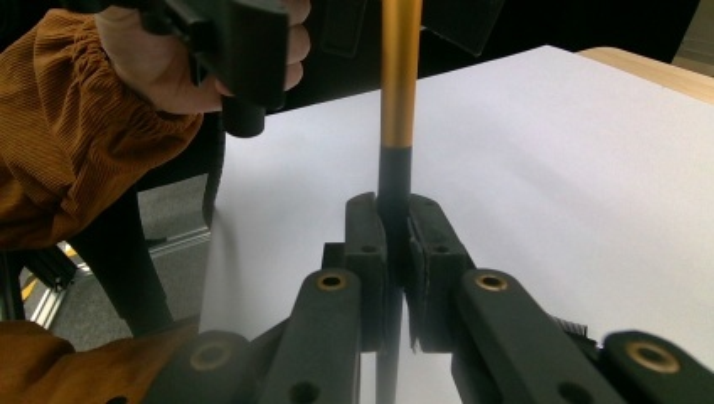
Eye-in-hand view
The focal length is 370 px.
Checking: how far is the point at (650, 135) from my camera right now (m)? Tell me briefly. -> Measured from the camera, the point at (650, 135) is 0.337 metres away.
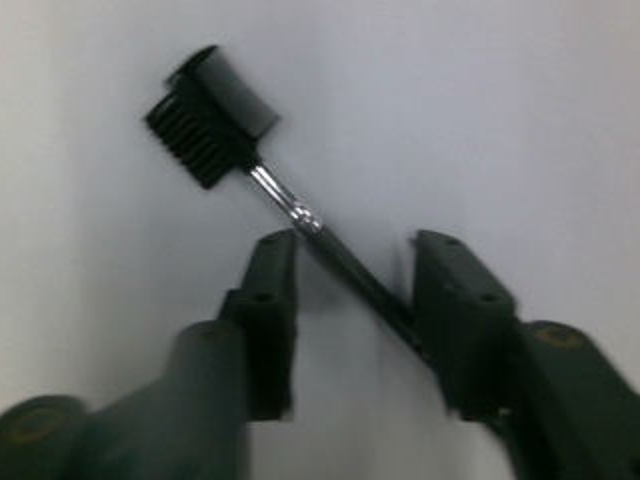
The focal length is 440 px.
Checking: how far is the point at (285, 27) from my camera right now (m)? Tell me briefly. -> Measured from the camera, the point at (285, 27) is 0.104 metres away.
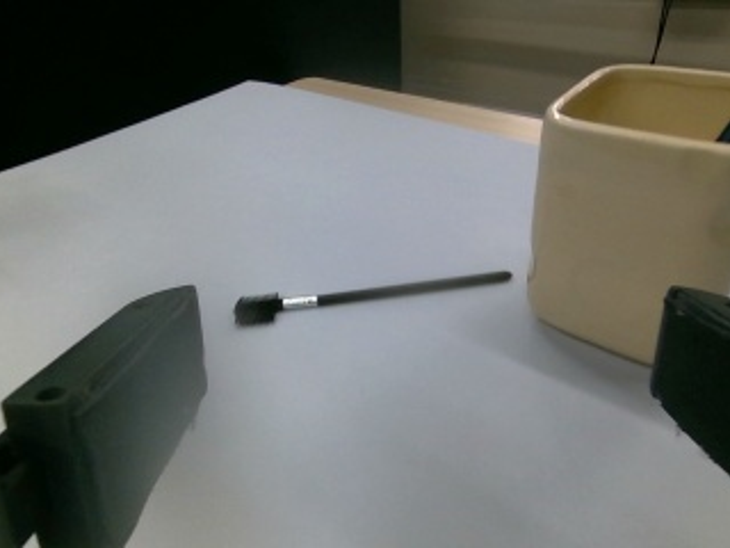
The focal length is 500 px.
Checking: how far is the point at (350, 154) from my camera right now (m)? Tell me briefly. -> Measured from the camera, the point at (350, 154) is 0.453 metres away.
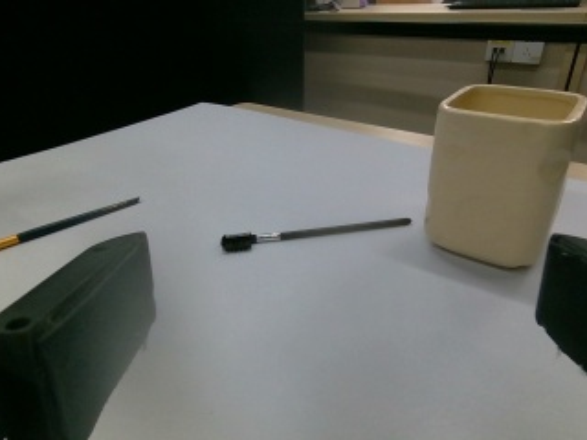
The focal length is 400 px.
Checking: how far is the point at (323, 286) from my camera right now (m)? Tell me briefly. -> Measured from the camera, the point at (323, 286) is 0.281 metres away.
